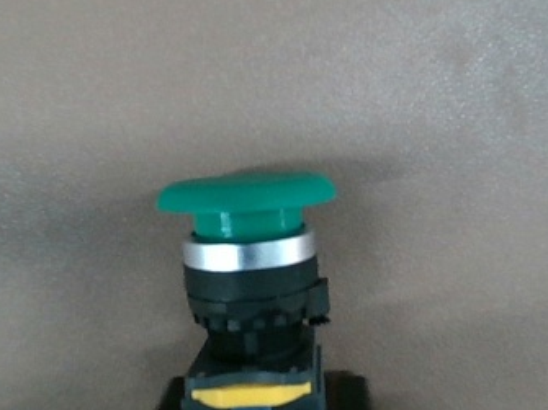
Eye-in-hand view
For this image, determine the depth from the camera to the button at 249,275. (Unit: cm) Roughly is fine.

The button at 249,275 sits about 13 centimetres away.

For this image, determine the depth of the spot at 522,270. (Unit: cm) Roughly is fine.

The spot at 522,270 sits about 16 centimetres away.

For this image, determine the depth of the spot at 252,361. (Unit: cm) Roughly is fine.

The spot at 252,361 sits about 13 centimetres away.

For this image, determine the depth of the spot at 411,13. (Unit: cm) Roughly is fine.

The spot at 411,13 sits about 16 centimetres away.

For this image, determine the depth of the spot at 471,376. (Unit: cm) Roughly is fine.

The spot at 471,376 sits about 16 centimetres away.

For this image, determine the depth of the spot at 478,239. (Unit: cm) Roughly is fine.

The spot at 478,239 sits about 16 centimetres away.

